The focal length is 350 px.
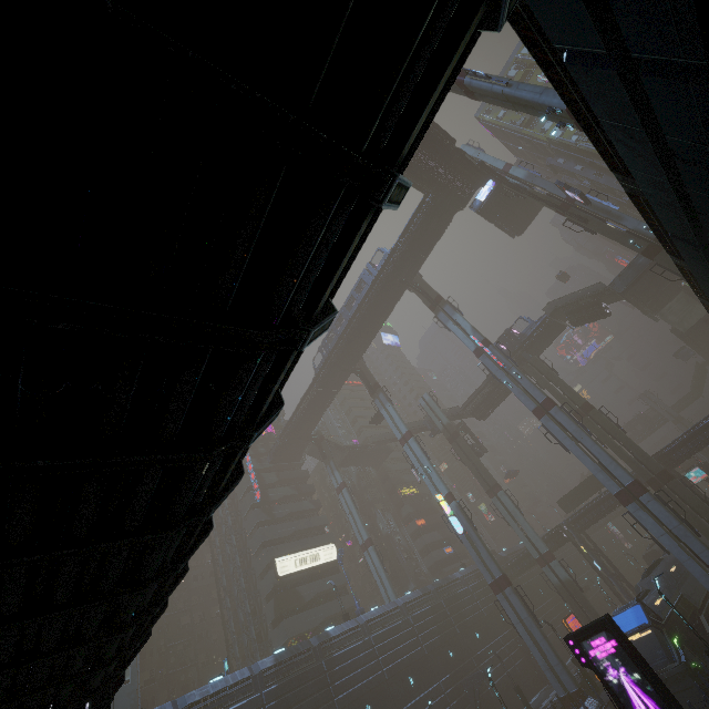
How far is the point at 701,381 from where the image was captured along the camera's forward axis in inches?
3088

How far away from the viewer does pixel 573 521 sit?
46.0m

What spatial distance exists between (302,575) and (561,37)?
58232mm

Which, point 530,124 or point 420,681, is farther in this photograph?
point 530,124

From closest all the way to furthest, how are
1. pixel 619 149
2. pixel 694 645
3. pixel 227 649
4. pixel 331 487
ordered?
1. pixel 619 149
2. pixel 694 645
3. pixel 227 649
4. pixel 331 487

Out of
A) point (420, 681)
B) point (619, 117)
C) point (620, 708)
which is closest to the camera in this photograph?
point (619, 117)

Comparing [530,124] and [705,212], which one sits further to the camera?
[530,124]

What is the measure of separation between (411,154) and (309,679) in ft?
136

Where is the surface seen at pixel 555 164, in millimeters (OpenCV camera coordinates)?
(28324, -26763, 49938)

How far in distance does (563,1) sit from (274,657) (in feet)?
140

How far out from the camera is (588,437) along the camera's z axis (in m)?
30.6

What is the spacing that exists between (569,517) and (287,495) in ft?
137

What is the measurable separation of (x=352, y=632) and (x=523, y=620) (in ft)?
54.8

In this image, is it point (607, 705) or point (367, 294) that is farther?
point (367, 294)

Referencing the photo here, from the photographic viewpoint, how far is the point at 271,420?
13.1 feet

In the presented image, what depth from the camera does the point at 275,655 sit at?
105ft

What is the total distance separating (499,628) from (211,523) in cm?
5554

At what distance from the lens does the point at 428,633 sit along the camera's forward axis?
39938 mm

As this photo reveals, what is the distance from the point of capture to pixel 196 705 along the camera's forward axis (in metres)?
27.0

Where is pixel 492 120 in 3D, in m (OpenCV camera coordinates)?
(21.53, -36.58, 55.34)

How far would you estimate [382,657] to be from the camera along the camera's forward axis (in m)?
35.6

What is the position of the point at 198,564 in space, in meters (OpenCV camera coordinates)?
(-30.49, 41.12, 69.44)

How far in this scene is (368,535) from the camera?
49500 mm
